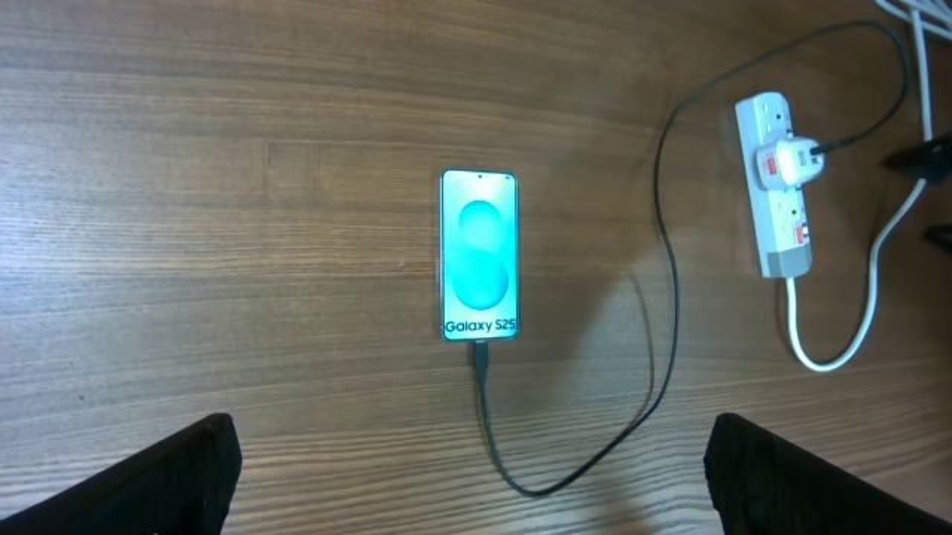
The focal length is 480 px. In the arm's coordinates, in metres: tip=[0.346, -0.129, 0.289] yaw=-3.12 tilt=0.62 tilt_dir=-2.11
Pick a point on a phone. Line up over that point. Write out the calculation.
Phone: at (478, 192)
Where the gripper would land: (337, 330)
Gap right in the picture ~ 0.114 m
Gap up in the picture ~ 0.119 m
Picture right, in the arm's axes = (cos(yaw), sin(yaw)) = (cos(-3.12), sin(-3.12)) = (-1.000, -0.022)
Picture up, in the arm's axes = (-sin(yaw), cos(yaw)) = (0.022, -1.000)
Move = gap right * picture right + gap up * picture up = 0.114 * (-1.000, -0.022) + 0.119 * (0.022, -1.000) = (-0.111, -0.122) m
Target = tip + move = (0.346, -0.129) + (-0.111, -0.122) = (0.235, -0.251) m
Distance to move = sqrt((-0.111)**2 + (-0.122)**2) = 0.165 m
Lined up before moving (within 0.02 m)? 0.165 >= 0.02, so no
